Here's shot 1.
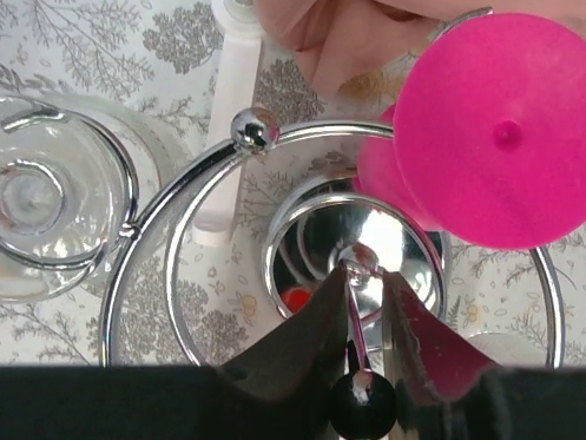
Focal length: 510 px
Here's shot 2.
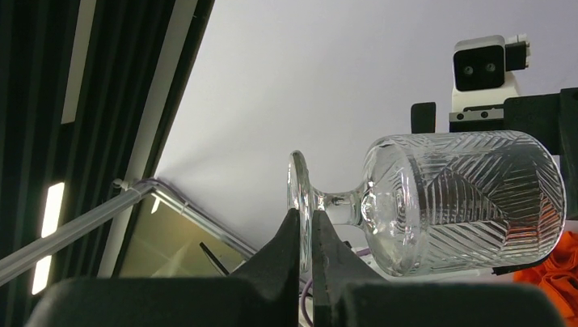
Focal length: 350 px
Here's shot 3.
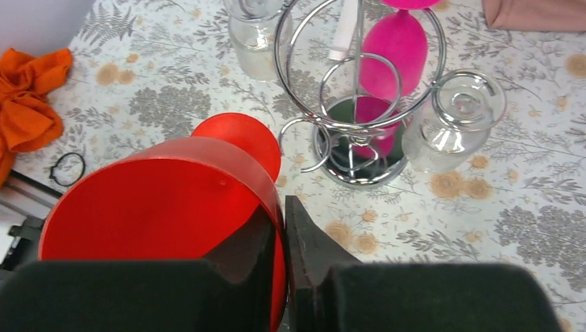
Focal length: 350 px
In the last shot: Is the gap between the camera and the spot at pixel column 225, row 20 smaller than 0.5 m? No.
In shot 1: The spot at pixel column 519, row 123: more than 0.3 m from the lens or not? No.
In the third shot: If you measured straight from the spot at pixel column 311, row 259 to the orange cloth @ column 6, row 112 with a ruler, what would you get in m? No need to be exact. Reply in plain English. Roughly 0.71 m in a straight line.
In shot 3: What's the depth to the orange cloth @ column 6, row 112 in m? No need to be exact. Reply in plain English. I'd say 0.58 m.
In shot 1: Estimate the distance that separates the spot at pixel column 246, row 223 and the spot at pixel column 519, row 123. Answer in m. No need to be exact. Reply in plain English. About 0.28 m apart.
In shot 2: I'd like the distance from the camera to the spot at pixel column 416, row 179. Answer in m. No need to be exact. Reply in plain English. Roughly 0.14 m.
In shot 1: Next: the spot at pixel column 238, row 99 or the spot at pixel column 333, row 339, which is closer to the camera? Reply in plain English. The spot at pixel column 333, row 339, by the look of it.
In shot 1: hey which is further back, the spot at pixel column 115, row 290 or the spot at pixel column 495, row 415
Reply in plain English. The spot at pixel column 115, row 290 is the more distant one.
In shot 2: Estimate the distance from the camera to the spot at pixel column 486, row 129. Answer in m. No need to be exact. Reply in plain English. Depth: 0.30 m.
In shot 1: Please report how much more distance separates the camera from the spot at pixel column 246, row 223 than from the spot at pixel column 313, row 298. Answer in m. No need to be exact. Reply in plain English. 0.30 m.
